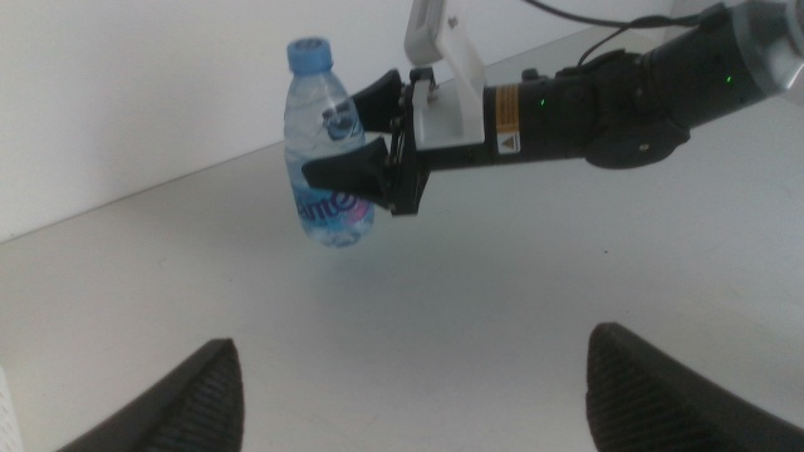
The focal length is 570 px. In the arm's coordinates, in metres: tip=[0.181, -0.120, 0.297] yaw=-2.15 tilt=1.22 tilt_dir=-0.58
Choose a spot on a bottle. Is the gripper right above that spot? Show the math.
Bottle: pixel (322, 121)
Going straight down, the gripper lands: below the picture
Gap right in the picture ≈ -0.058 m
Gap up in the picture ≈ 0.273 m
Picture right, in the arm's axes = (cos(yaw), sin(yaw)) = (cos(-2.15), sin(-2.15)) = (-0.547, -0.837)
Picture up, in the arm's axes = (-sin(yaw), cos(yaw)) = (0.837, -0.547)
Move = gap right · picture right + gap up · picture up = -0.058 · (-0.547, -0.837) + 0.273 · (0.837, -0.547) = (0.260, -0.101) m
Goal = tip + move = (0.181, -0.120) + (0.260, -0.101) = (0.441, -0.221) m
Distance to move = √(0.260² + (-0.101)²) = 0.279 m
Lined up (within 0.02 m)? 0.279 ≥ 0.02, so no
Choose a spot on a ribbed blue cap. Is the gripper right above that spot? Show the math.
Ribbed blue cap: pixel (308, 50)
Going straight down, the gripper lands: below the picture
Gap right in the picture ≈ -0.064 m
Gap up in the picture ≈ 0.293 m
Picture right, in the arm's axes = (cos(yaw), sin(yaw)) = (cos(-2.15), sin(-2.15)) = (-0.547, -0.837)
Picture up, in the arm's axes = (-sin(yaw), cos(yaw)) = (0.837, -0.547)
Move = gap right · picture right + gap up · picture up = -0.064 · (-0.547, -0.837) + 0.293 · (0.837, -0.547) = (0.280, -0.107) m
Goal = tip + move = (0.181, -0.120) + (0.280, -0.107) = (0.461, -0.227) m
Distance to move = √(0.280² + (-0.107)²) = 0.300 m
Lined up (within 0.02 m)? 0.300 ≥ 0.02, so no
